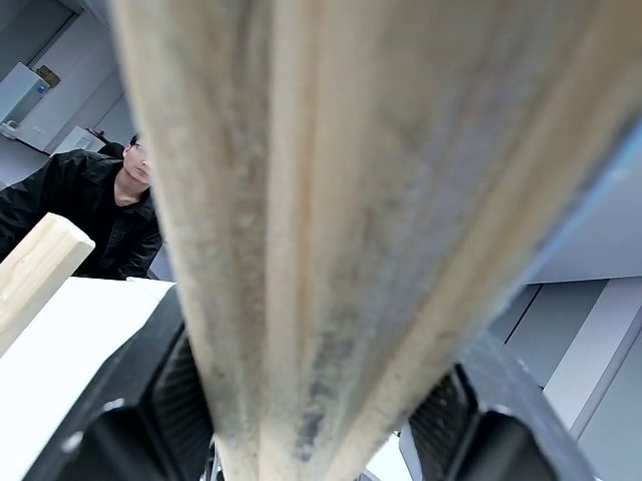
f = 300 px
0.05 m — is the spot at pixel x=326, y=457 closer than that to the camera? No.
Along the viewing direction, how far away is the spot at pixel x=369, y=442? Approx. 0.066 m.
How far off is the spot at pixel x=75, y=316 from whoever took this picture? Approx. 0.574 m.
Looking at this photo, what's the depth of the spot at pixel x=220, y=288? Approx. 0.049 m.
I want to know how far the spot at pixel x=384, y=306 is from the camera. Approx. 0.048 m.
